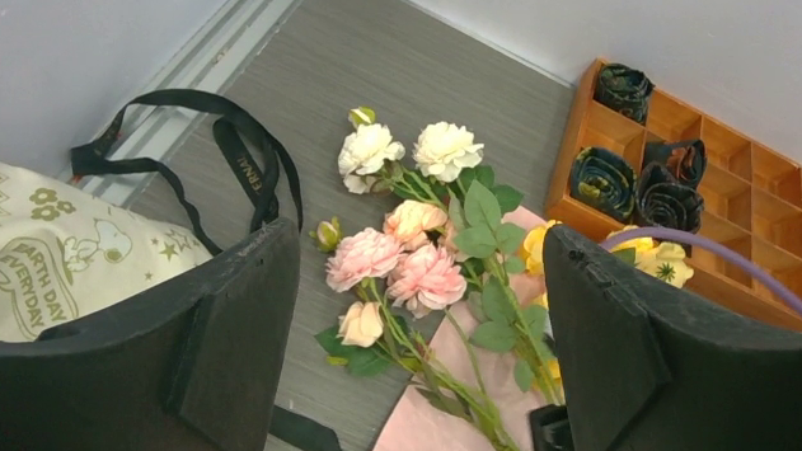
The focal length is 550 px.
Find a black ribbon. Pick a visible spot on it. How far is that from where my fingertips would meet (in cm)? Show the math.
Where the fingertips would meet: at (418, 237), depth ~ 14.9 cm
Black ribbon: at (601, 173), depth ~ 65.8 cm
Ahead = object depth - fingertip depth = 65.8 - 14.9 = 50.9 cm
Right of the fingertips ~ 21.1 cm
Down from the fingertips ~ -1.5 cm
Distance = sqrt(ahead**2 + right**2 + down**2) = sqrt(50.9**2 + 21.1**2 + (-1.5)**2) = 55.1 cm
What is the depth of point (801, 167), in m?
0.784
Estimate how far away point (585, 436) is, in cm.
11.0
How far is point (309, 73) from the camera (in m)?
0.658
